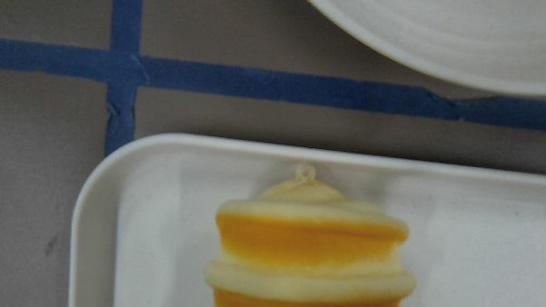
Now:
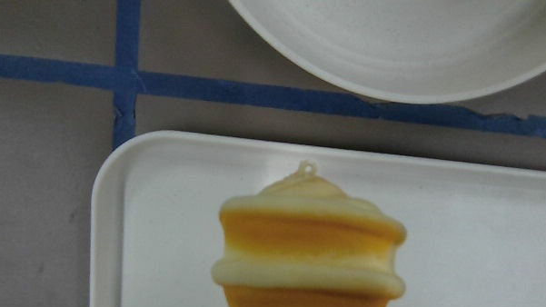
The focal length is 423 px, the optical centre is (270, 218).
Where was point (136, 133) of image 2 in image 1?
[135, 137]
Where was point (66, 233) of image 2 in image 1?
[43, 268]
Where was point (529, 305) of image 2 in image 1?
out of view
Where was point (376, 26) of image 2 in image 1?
out of view
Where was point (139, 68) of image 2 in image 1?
[141, 53]
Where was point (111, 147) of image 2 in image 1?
[102, 155]
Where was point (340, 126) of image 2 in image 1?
[406, 130]
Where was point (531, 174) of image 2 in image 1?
out of view
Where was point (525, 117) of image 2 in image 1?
out of view
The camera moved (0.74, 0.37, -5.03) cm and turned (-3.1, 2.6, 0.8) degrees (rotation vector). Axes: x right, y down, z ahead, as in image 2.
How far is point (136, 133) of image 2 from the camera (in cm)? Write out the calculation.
Same point in image 1: (135, 137)
Lens distortion: small
Without the rotation = (135, 137) rotated by (3.1, -2.6, -0.8) degrees = (110, 114)
Parallax in x = 110 - 136 = -26 px
Pixels from centre = 110 - 270 = -160 px
Depth = (focal length * move right - pixels from centre * move ahead) / parallax = (423 * 0.74 - (-160) * (-5.03)) / (-26) = (313.02 - 804.8) / (-26) = -491.78 / (-26) = 18.9 cm
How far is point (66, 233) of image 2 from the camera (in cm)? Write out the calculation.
Same point in image 1: (43, 268)
Lens distortion: small
Without the rotation = (43, 268) rotated by (3.1, -2.6, -0.8) degrees = (19, 249)
Parallax in x = 19 - 66 = -47 px
Pixels from centre = 19 - 270 = -251 px
Depth = (focal length * move right - pixels from centre * move ahead) / parallax = (423 * 0.74 - (-251) * (-5.03)) / (-47) = (313.02 - 1262.53) / (-47) = -949.51 / (-47) = 20.2 cm
